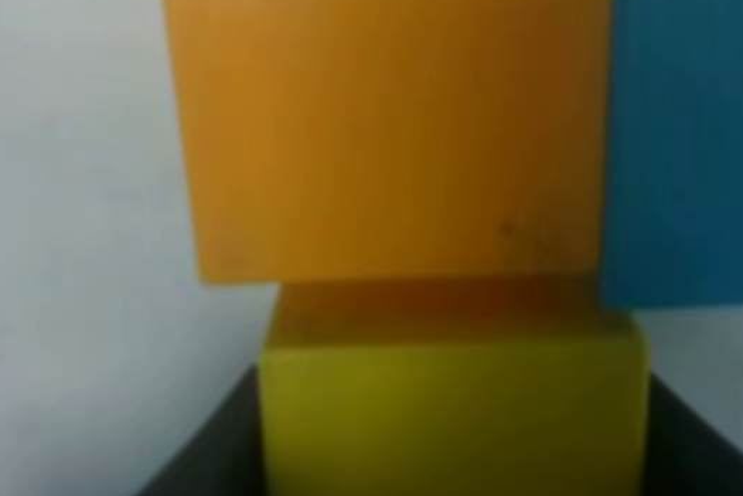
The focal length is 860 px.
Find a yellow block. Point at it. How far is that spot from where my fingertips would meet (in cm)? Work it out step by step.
Where the fingertips would meet: at (422, 400), depth ≈ 12.0 cm
Yellow block: at (452, 431), depth ≈ 10.6 cm
Forward = object depth - fingertip depth = 10.6 - 12.0 = -1.4 cm
Right of the fingertips ≈ 0.3 cm
Down from the fingertips ≈ 0.0 cm
Distance = √(forward² + right² + down²) = √((-1.4)² + 0.3² + 0.0²) = 1.4 cm
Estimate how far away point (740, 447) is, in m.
0.103
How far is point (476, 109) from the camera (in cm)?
9.4
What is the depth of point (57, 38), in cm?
12.6
